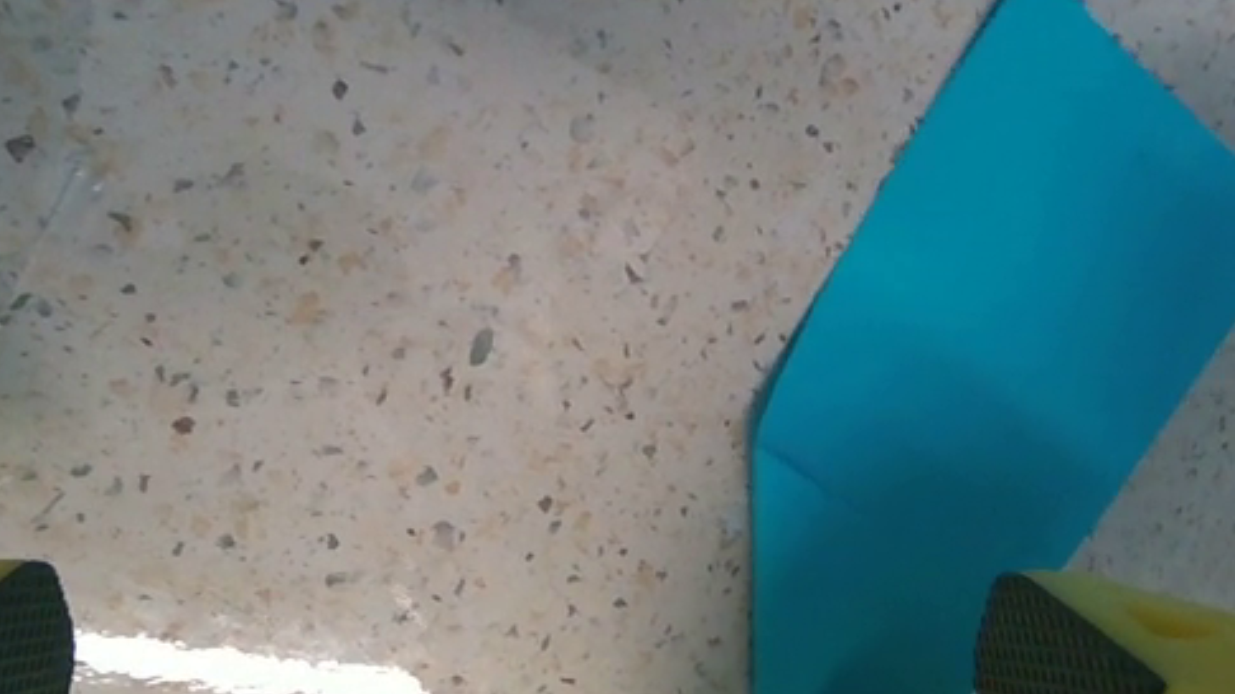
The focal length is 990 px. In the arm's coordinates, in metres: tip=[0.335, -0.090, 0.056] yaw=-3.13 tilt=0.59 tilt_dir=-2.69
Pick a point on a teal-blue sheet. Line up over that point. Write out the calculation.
Teal-blue sheet: at (1058, 250)
Where the gripper would land: (343, 436)
Offset right in the picture ≈ 0.153 m
Offset up in the picture ≈ 0.007 m
Picture right, in the arm's axes = (cos(yaw), sin(yaw)) = (cos(-3.13), sin(-3.13)) = (-1.000, -0.012)
Picture up, in the arm's axes = (-sin(yaw), cos(yaw)) = (0.012, -1.000)
Move = offset right · picture right + offset up · picture up = 0.153 · (-1.000, -0.012) + 0.007 · (0.012, -1.000) = (-0.153, -0.009) m
Target = tip + move = (0.335, -0.090) + (-0.153, -0.009) = (0.182, -0.099) m
Length of the move = √((-0.153)² + (-0.009)²) = 0.153 m
Lined up before the move (within 0.02 m)? 0.153 ≥ 0.02, so no
